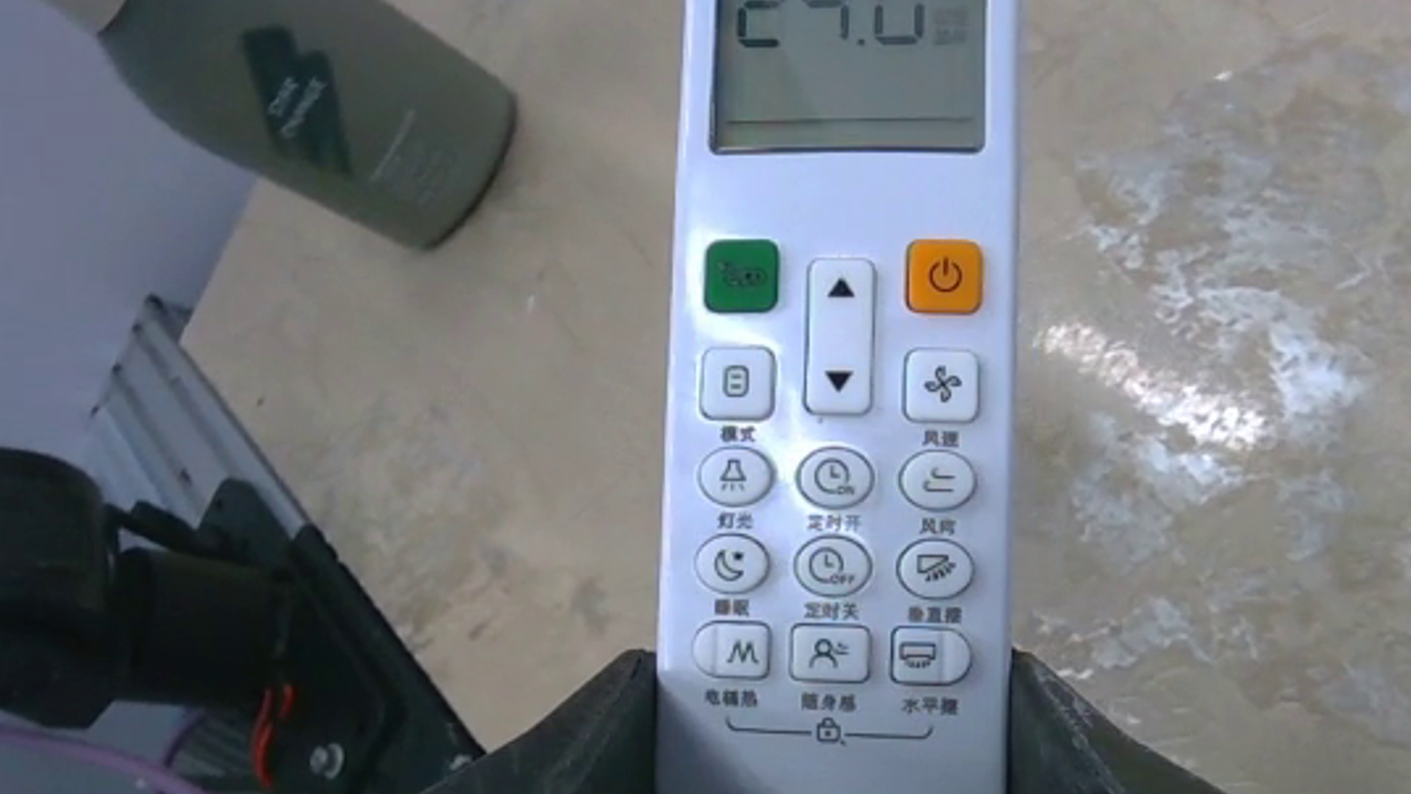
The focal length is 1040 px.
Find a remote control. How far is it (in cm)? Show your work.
Position in the image: (842, 282)
Edges: (669, 385), (1014, 394)
Size in pixels = √((1014 − 669)² + (394 − 385)²) = 345 px
True size ≈ 4.4 cm
Distance from the camera = focal length × true size / size in pixels = 1040 × 4.4 / 345 = 13.3 cm
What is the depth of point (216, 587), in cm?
41.1
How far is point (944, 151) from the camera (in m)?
0.133
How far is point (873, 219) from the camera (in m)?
0.133
